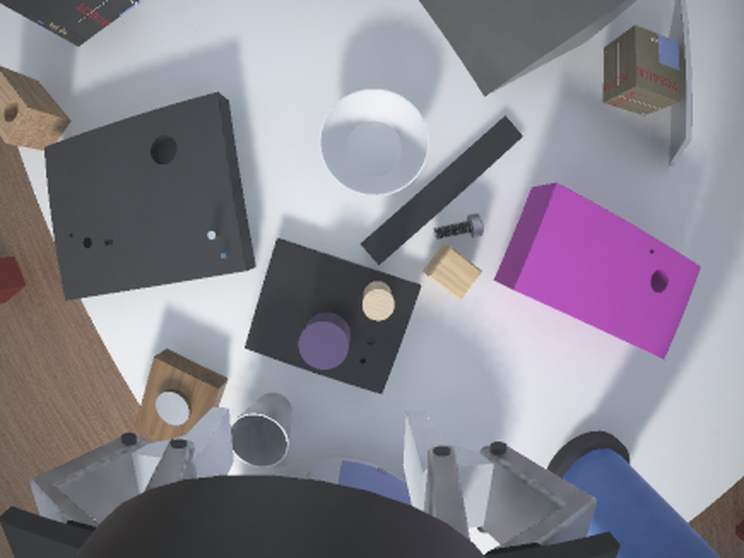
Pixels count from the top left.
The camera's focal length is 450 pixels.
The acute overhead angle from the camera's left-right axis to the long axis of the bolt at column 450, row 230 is 12 degrees.
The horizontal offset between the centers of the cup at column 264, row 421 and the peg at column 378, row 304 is 13.8 cm.
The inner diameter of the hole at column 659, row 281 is 1.9 cm.
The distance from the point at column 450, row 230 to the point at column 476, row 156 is 6.4 cm.
